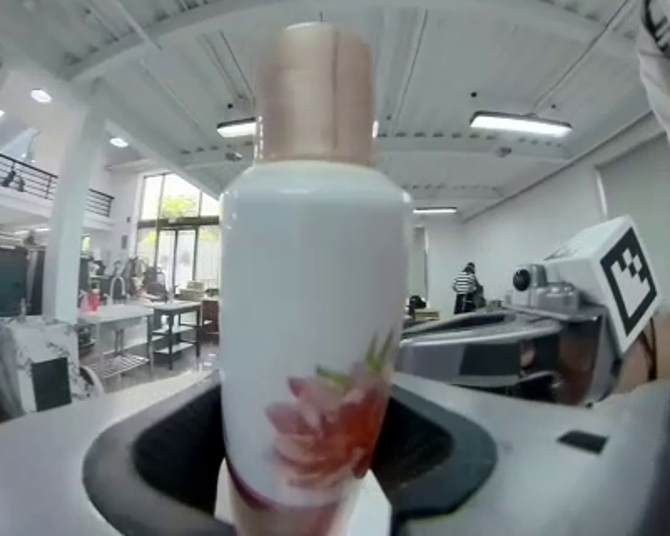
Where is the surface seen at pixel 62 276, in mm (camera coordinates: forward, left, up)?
(1408, 2286, -132)

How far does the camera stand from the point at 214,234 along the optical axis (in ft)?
15.928

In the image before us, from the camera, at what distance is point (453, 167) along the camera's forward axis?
4119mm

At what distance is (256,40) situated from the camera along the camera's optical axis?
58.56 inches

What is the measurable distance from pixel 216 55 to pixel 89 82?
1.334 metres

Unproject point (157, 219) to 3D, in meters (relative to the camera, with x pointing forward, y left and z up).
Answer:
(4.711, 3.948, 1.049)

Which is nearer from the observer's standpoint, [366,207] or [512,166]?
[366,207]

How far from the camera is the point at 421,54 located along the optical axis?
5.692ft

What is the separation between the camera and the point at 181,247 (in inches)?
189.70

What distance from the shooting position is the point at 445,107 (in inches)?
98.03

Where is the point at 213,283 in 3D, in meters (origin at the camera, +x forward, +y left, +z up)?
(4.812, 2.503, -0.345)

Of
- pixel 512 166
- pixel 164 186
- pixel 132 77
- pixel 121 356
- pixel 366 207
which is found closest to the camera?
pixel 366 207

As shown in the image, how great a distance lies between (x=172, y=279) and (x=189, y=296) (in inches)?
21.72

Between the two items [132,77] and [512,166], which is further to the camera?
[512,166]

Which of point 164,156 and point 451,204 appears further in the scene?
point 451,204

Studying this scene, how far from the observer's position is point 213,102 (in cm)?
216.4

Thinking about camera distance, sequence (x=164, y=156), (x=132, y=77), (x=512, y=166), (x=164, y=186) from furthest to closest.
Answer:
(x=164, y=186) > (x=512, y=166) > (x=164, y=156) > (x=132, y=77)

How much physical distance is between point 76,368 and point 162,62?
8.767 feet

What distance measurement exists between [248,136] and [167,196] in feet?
10.572

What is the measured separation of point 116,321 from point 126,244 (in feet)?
12.988

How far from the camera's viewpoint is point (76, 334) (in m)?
1.250

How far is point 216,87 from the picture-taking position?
76.86 inches

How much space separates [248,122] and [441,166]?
336.9 centimetres
